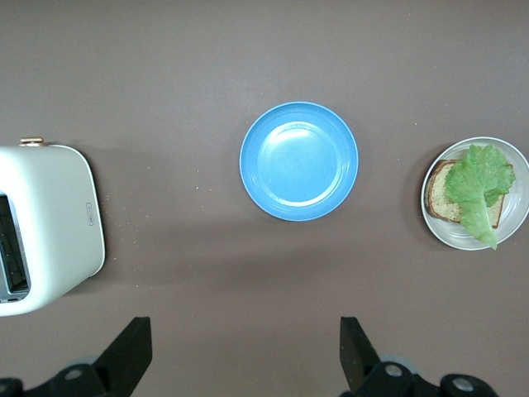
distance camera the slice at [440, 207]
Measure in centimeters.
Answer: 55.5 centimeters
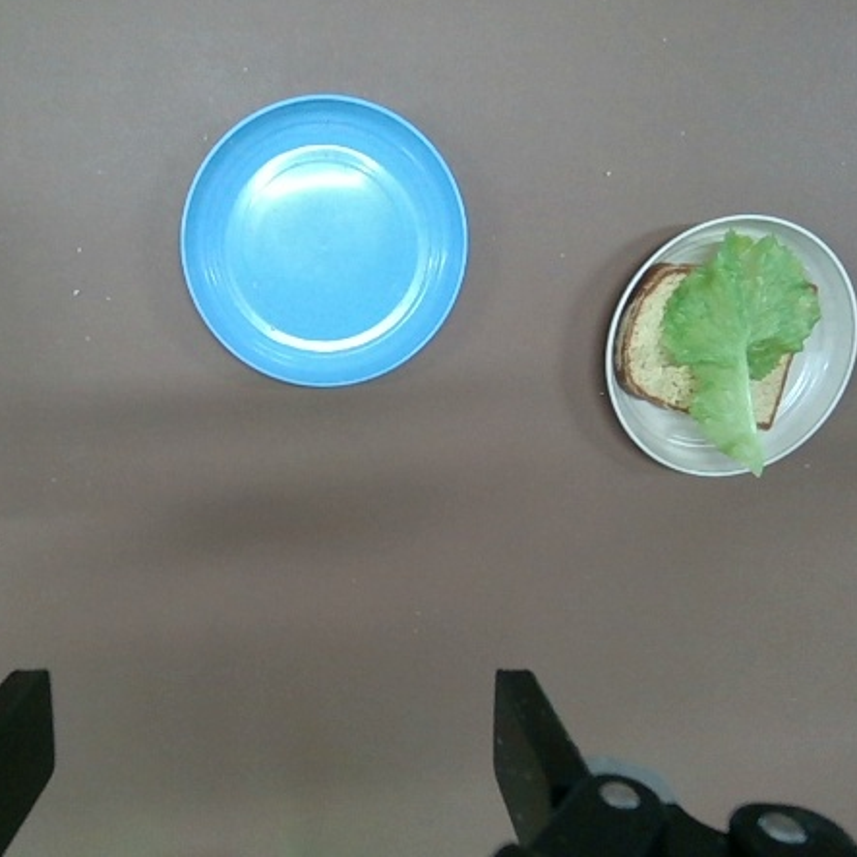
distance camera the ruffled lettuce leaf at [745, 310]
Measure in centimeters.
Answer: 53.4 centimeters
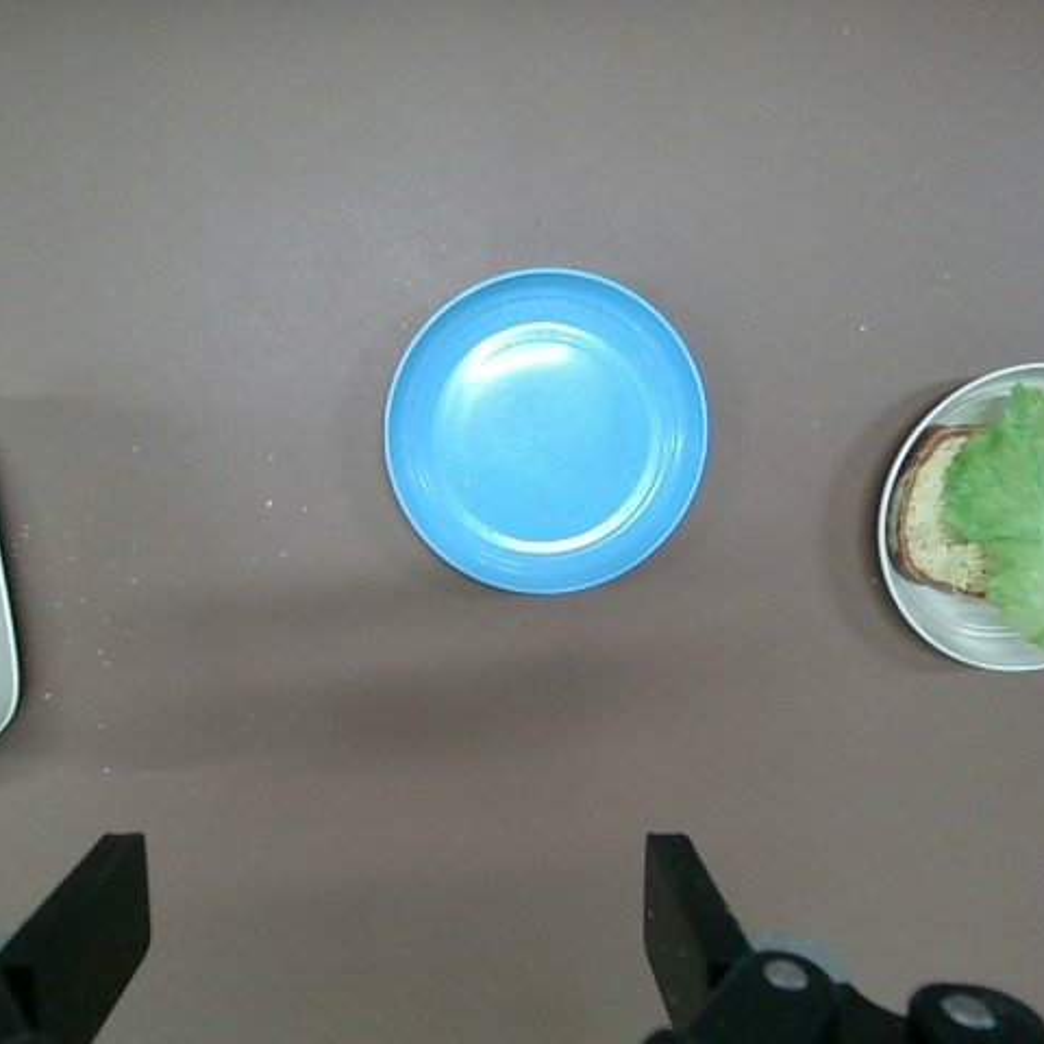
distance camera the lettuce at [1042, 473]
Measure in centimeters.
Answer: 50.9 centimeters
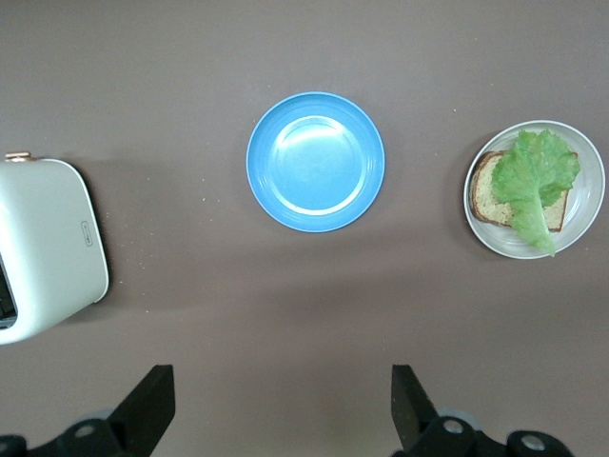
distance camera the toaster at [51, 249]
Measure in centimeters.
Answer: 47.3 centimeters
